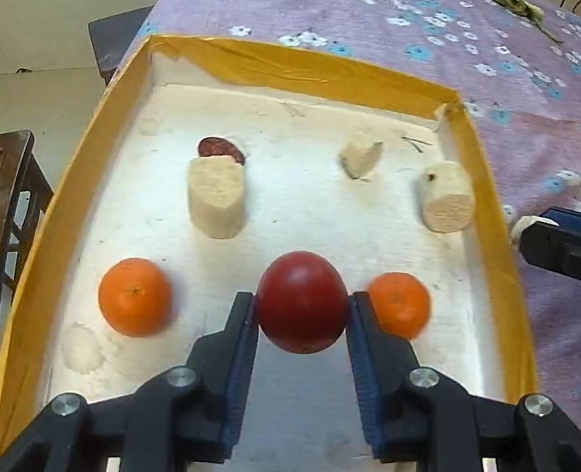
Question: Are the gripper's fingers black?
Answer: Yes, the gripper's fingers are black.

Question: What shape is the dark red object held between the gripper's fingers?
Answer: Round

Question: Can you tell how far the red round fruit near column 301, row 302 is from the camera? Measure in centimetres. No need to be exact.
Answer: 11 cm

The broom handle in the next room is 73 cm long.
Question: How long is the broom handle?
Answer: The broom handle is 73 cm long.

Question: Length of the straight line joining the red round fruit near column 301, row 302 and the yellow-rimmed white tray near column 306, row 65? Measure in centimetres. No need to be exact.
Answer: 19 cm

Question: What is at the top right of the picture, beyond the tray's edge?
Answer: A purple floral cloth

Question: If you measured straight from the spot at pixel column 313, row 70 to the spot at pixel column 468, row 196 with a ruler, what would you get? Measure in centimetres. No need to be exact.
Answer: 13 cm

